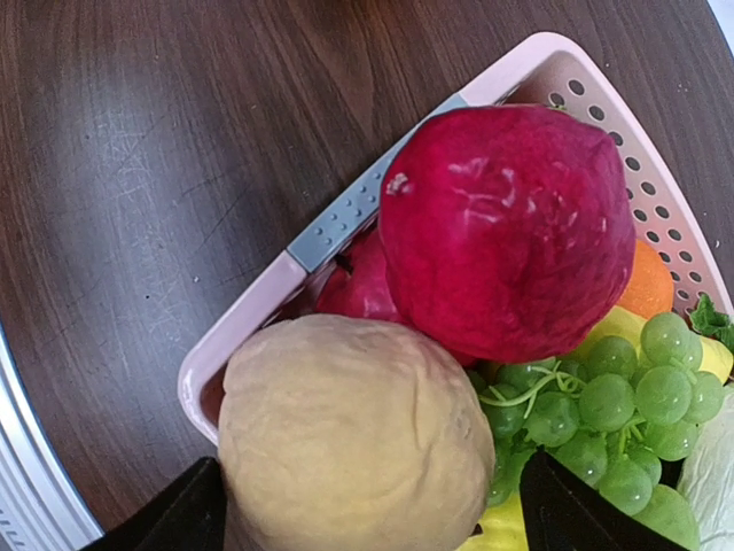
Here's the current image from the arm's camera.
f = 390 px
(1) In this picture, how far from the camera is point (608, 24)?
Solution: 0.221 m
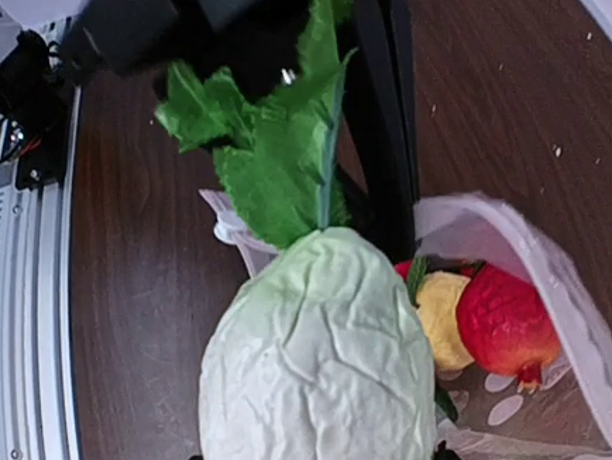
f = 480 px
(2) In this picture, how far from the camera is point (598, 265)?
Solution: 0.397 m
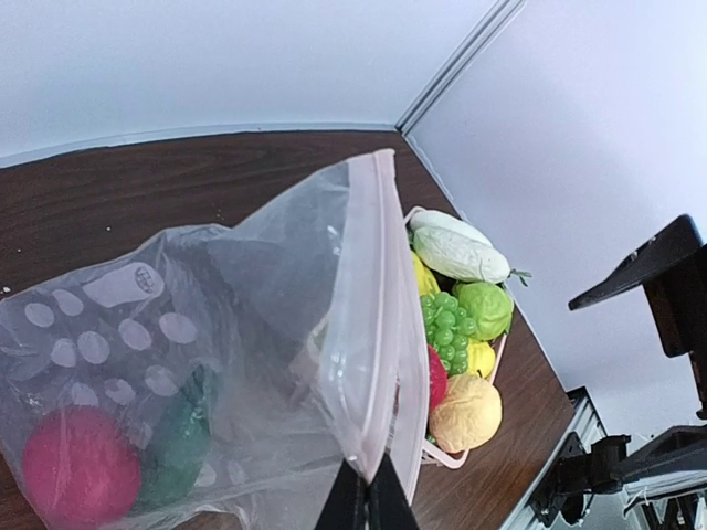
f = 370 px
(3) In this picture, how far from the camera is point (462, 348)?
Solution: 0.378 m
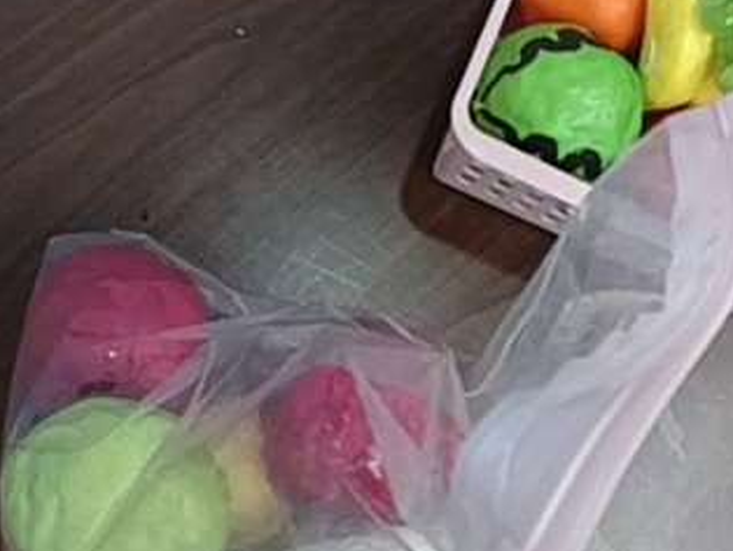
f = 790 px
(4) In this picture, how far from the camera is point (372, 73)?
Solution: 0.383 m
